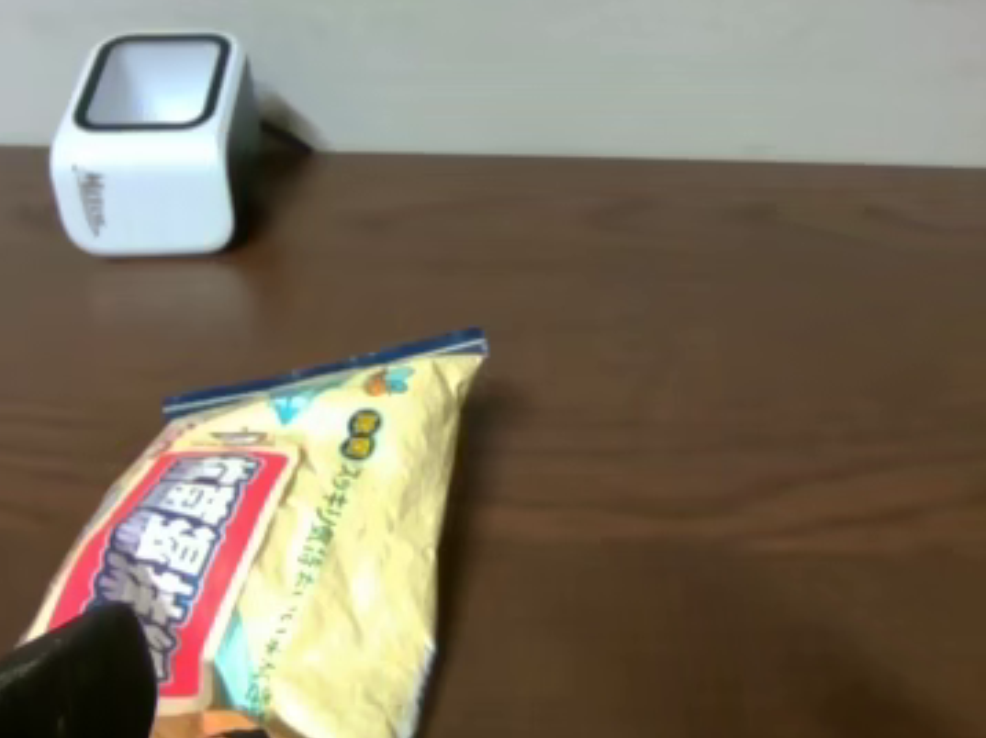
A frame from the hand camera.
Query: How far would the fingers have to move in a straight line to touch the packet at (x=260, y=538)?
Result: around 17.8 centimeters
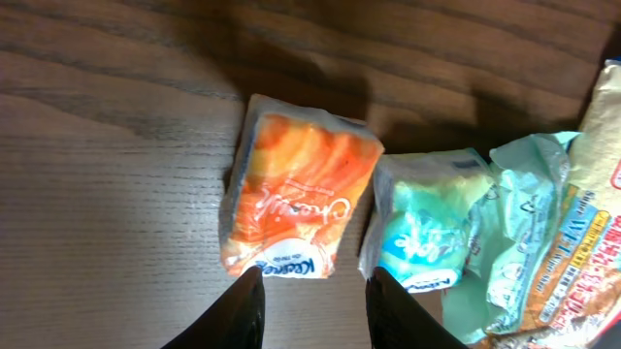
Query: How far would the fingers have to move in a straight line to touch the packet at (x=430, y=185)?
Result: around 6.5 centimeters
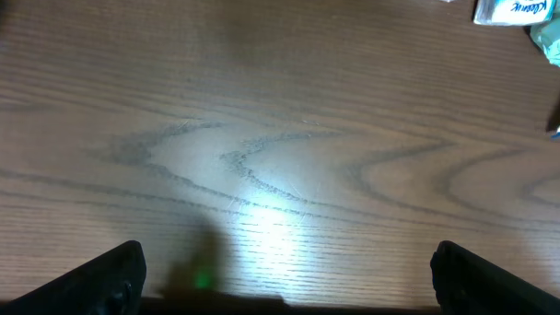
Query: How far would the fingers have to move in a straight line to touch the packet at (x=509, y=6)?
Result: around 26.7 centimeters
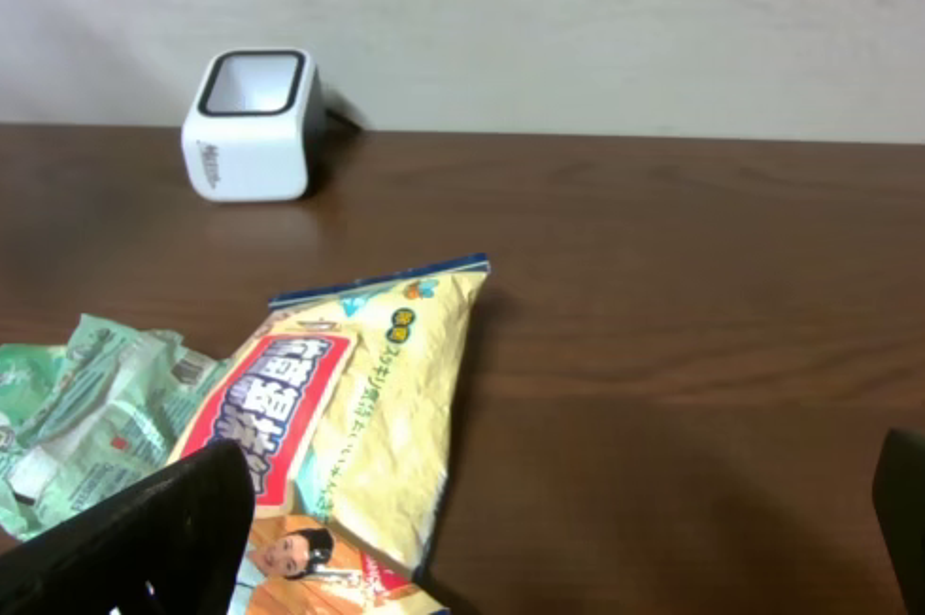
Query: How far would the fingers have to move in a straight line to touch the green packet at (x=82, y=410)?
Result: around 24.4 centimeters
